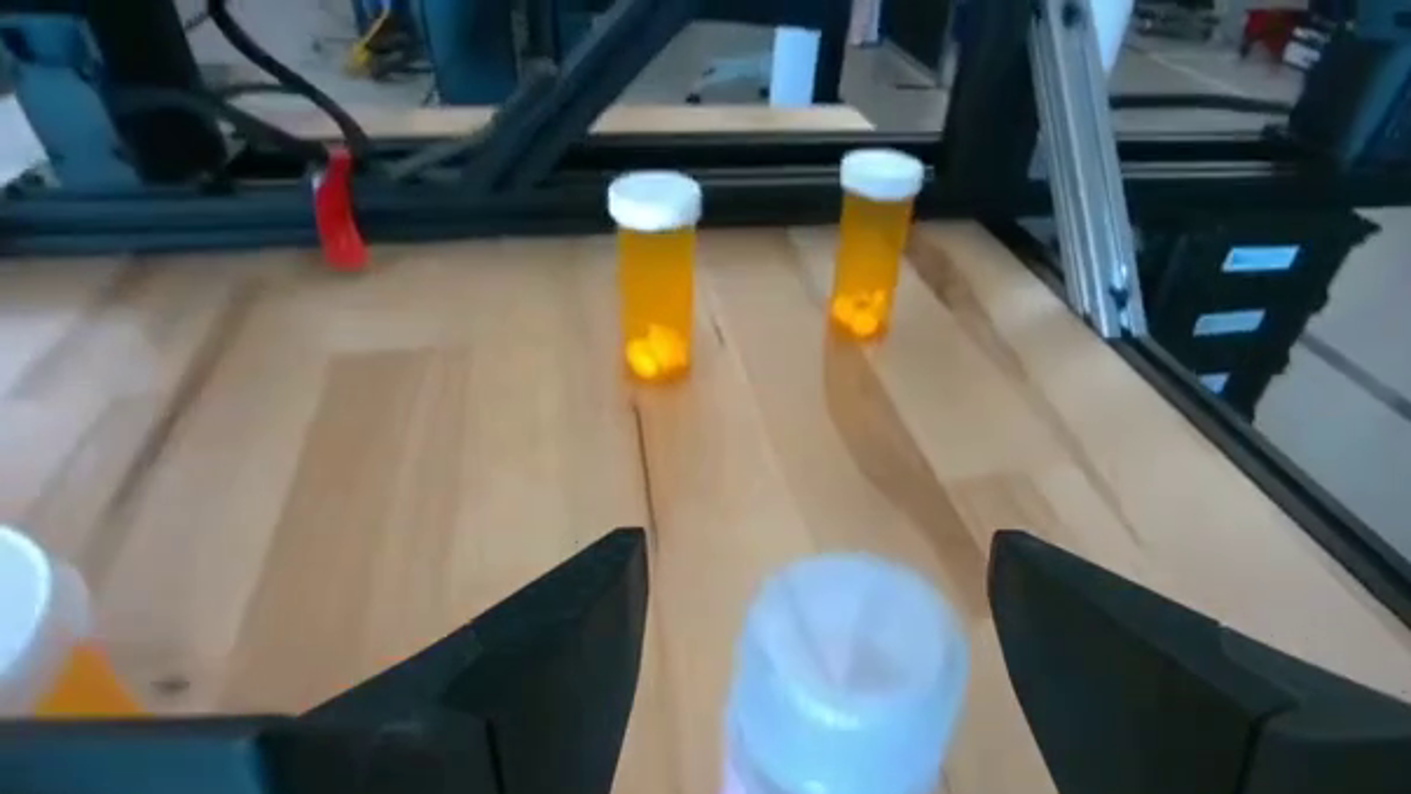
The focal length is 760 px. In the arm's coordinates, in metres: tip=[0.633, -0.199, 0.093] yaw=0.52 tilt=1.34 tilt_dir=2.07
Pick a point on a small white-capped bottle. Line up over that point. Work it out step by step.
Small white-capped bottle: at (838, 682)
Spot straight below the gripper: (819, 582)
Error right in the picture ≈ 0.001 m
Error up in the picture ≈ -0.016 m
Picture right, in the arm's axes = (cos(yaw), sin(yaw)) = (cos(0.52), sin(0.52)) = (0.868, 0.497)
Picture up, in the arm's axes = (-sin(yaw), cos(yaw)) = (-0.497, 0.868)
Move = error right × picture right + error up × picture up = 0.001 × (0.868, 0.497) + (-0.016) × (-0.497, 0.868) = (0.009, -0.013) m
Goal = tip + move = (0.633, -0.199) + (0.009, -0.013) = (0.642, -0.212) m
Length of the move = √(0.009² + (-0.013)²) = 0.016 m
Already lined up (within 0.02 m)? 0.016 < 0.02, so yes
